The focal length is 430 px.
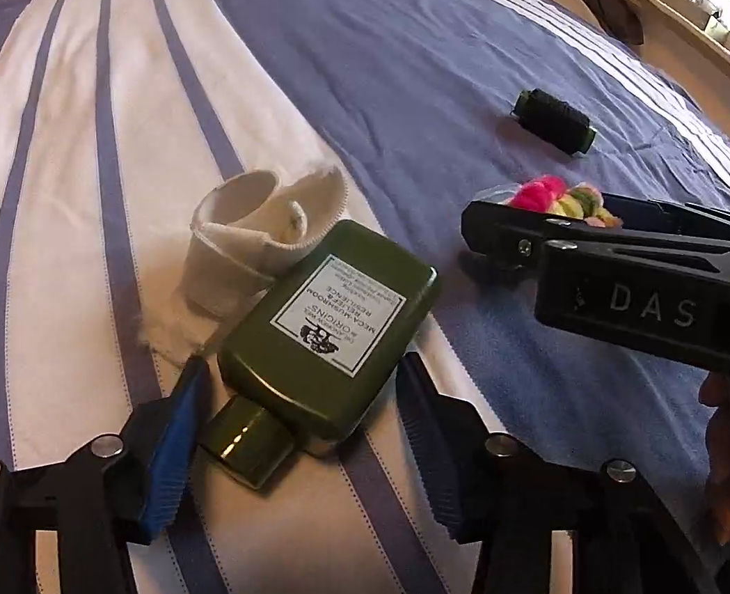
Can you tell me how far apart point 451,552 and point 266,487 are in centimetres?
5.6

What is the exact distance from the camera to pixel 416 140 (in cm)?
21.0

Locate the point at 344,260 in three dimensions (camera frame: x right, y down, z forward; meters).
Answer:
(-0.006, -0.011, 0.125)

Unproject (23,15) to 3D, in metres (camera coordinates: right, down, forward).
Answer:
(-0.344, -0.286, 0.261)

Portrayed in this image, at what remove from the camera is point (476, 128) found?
0.231 m

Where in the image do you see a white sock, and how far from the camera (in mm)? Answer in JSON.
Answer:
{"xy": [260, 242], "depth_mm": 111}

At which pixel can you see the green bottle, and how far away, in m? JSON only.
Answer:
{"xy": [330, 347], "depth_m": 0.109}

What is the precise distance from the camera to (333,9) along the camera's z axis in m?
0.317

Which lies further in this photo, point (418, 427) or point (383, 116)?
point (383, 116)

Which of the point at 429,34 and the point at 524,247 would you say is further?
the point at 429,34

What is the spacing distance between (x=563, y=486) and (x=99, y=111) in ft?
0.830

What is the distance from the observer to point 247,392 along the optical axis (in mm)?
103

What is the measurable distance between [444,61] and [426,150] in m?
0.131

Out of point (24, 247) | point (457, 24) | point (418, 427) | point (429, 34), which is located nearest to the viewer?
point (418, 427)

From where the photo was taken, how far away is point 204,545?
9.4 centimetres

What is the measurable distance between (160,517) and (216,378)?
0.054 meters

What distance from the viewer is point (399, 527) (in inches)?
4.24

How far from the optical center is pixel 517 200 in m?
0.154

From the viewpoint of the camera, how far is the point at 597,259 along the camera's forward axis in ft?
0.284
